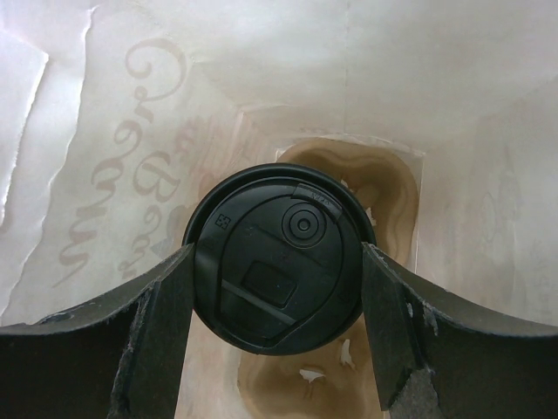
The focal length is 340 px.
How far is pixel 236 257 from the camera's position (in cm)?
14.2

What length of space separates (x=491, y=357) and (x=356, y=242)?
0.286 ft

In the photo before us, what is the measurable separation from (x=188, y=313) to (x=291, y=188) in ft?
0.207

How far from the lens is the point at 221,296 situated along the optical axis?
142 mm

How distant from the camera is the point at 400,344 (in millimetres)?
98

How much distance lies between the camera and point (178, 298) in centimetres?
11.7

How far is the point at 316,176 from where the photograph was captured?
145 mm

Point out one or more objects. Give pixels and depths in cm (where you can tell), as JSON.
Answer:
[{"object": "takeout coffee", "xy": [277, 257], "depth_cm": 14.2}, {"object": "paper bag", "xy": [174, 105]}]

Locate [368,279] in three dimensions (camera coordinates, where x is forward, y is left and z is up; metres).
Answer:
(0.134, -0.033, -0.027)

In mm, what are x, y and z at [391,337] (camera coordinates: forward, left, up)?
(106, -34, -39)

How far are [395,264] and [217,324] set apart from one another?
0.076m

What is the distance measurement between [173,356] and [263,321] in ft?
0.137

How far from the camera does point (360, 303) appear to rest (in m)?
0.144

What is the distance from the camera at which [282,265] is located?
0.142 meters

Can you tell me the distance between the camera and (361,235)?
5.72 inches

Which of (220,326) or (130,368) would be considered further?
(220,326)

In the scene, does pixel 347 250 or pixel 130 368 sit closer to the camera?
pixel 130 368
